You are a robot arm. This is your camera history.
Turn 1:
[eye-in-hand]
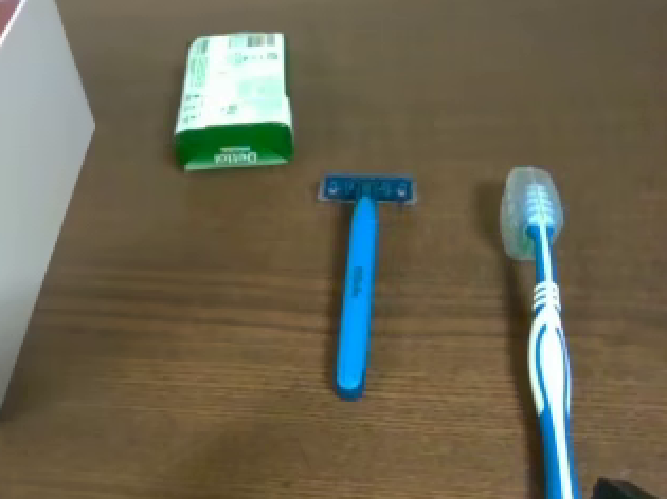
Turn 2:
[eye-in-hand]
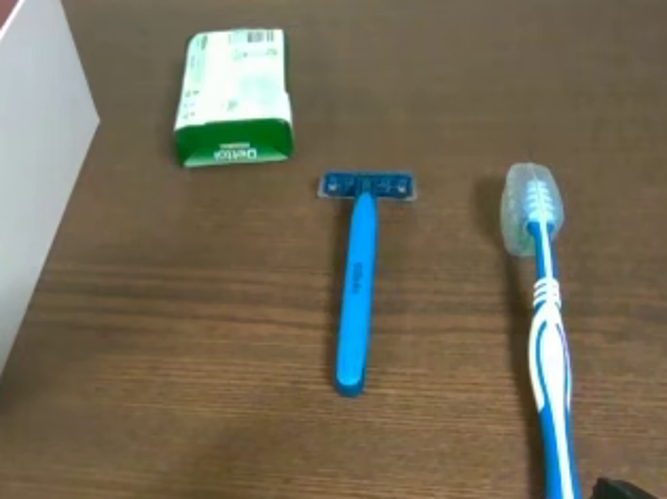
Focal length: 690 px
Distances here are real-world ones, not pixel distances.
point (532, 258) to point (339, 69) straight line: 169 mm
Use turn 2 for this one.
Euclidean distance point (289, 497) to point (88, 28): 356 mm
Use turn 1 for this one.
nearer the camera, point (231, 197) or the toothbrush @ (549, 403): The toothbrush @ (549, 403)
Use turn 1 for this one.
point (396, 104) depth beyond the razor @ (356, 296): 112 mm
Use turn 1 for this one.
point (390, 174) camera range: 339 mm
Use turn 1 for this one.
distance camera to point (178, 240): 312 mm
